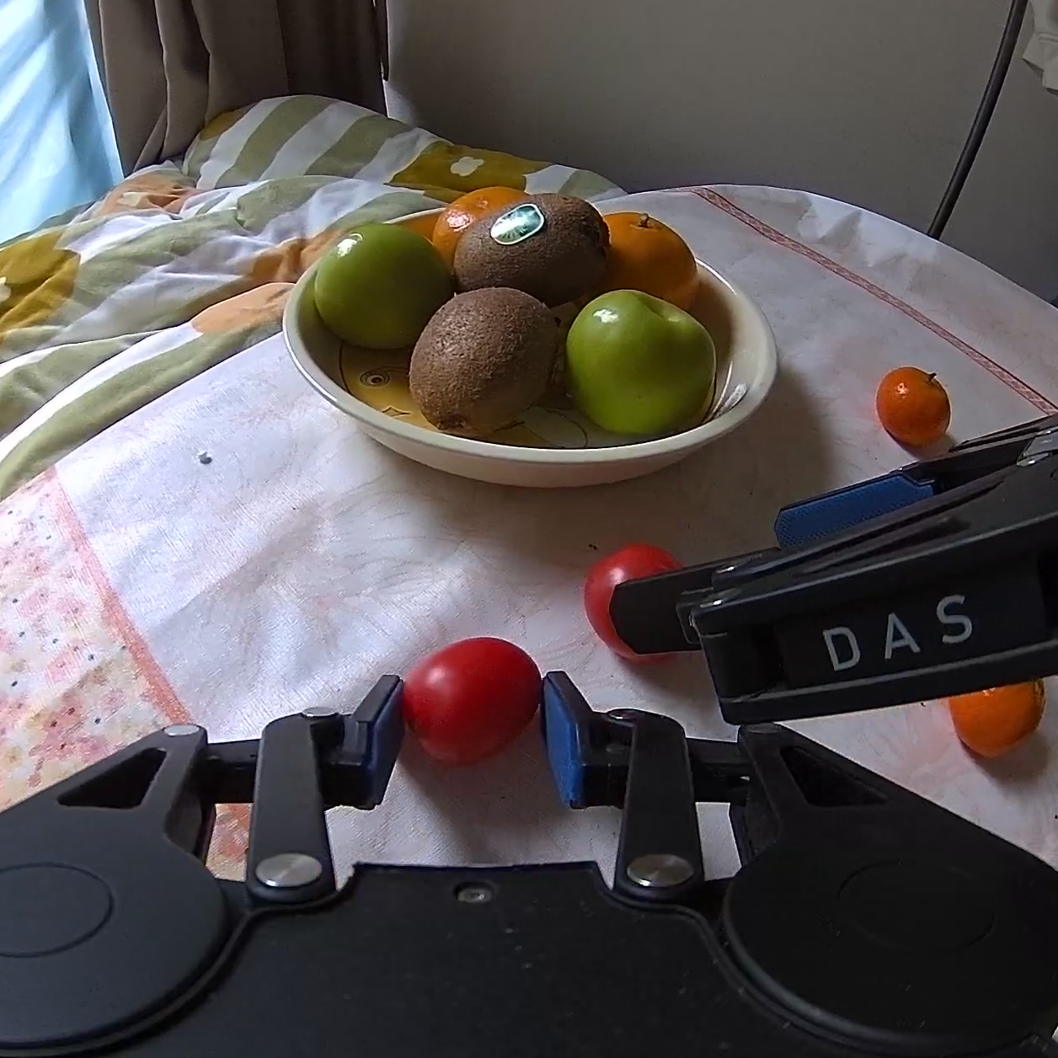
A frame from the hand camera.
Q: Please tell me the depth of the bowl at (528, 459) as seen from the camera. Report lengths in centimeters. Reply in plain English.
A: Somewhere near 17.7 cm.
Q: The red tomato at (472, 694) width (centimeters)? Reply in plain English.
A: Around 3.2 cm, I'd say.
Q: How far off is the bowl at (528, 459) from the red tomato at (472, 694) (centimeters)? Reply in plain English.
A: They're about 7.2 cm apart.
